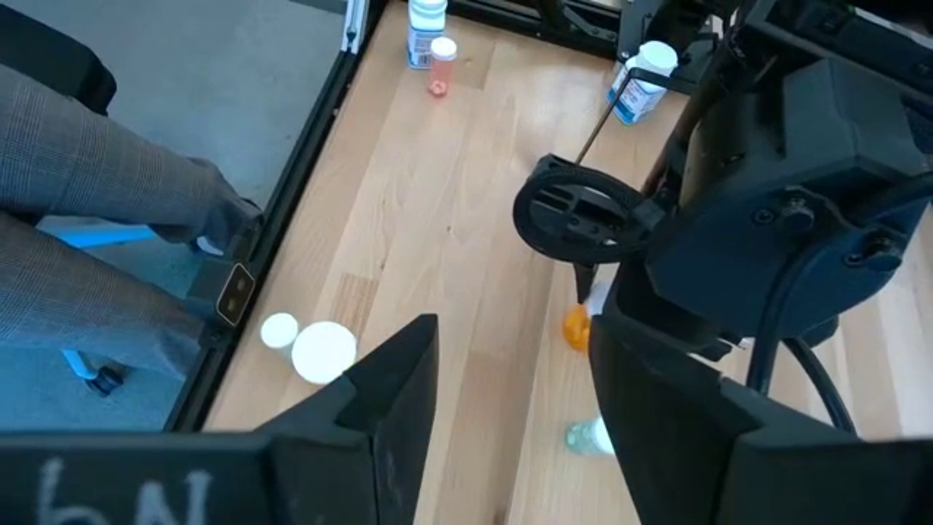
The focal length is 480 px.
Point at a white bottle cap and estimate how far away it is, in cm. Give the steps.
Position in the image: (325, 343)
Edge pixels: (298, 371), (349, 330)
Apparent size = √((349 − 298)² + (371 − 330)²) = 65 px
Actual size ≈ 4.5 cm
Depth = focal length × actual size ÷ apparent size = 480 × 4.5 ÷ 65 = 33.2 cm
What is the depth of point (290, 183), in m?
0.469
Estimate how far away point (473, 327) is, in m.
0.435
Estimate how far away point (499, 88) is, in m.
0.562
